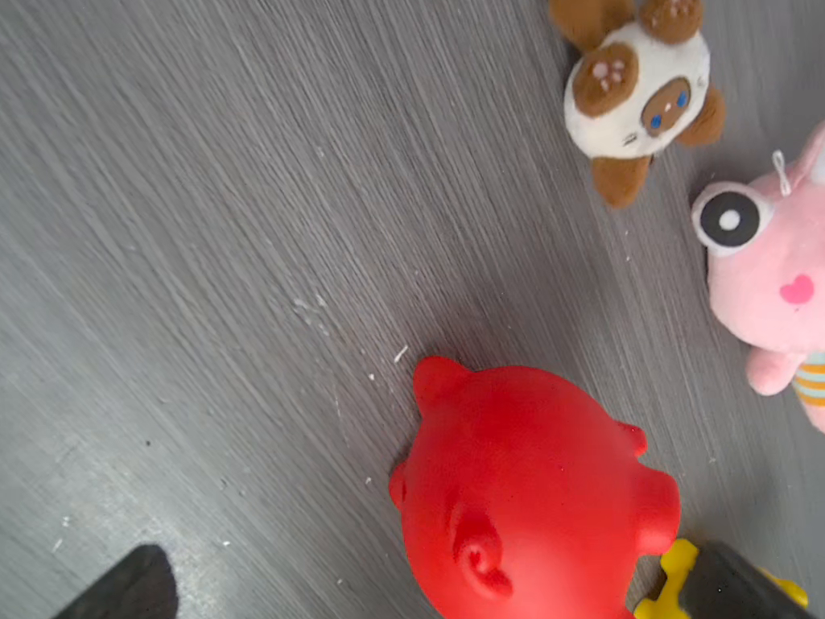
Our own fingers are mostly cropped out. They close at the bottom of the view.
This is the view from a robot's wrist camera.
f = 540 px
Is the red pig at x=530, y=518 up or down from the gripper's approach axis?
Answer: It's down.
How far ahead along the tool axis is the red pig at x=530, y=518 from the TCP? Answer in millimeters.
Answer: It's 72 millimeters.
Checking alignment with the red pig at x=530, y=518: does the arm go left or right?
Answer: The red pig at x=530, y=518? right.
